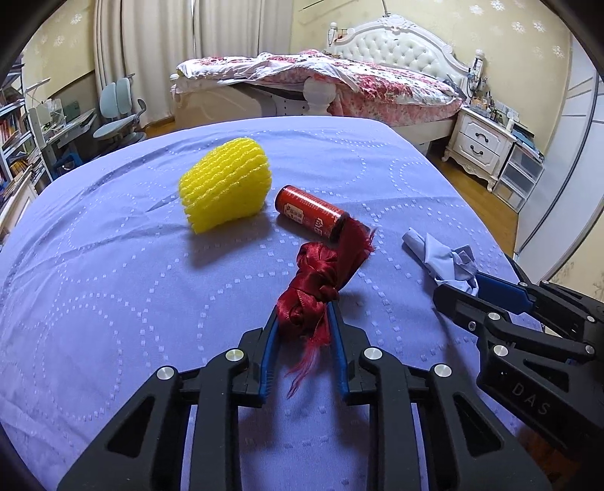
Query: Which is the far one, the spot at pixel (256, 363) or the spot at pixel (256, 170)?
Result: The spot at pixel (256, 170)
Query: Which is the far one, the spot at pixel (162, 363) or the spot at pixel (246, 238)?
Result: The spot at pixel (246, 238)
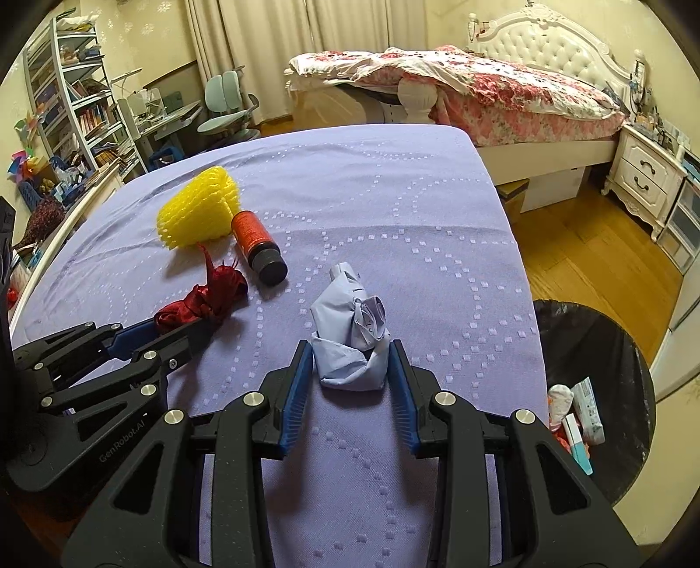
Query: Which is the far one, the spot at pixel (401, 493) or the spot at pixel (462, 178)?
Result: The spot at pixel (462, 178)
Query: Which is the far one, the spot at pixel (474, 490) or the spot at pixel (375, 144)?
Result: The spot at pixel (375, 144)
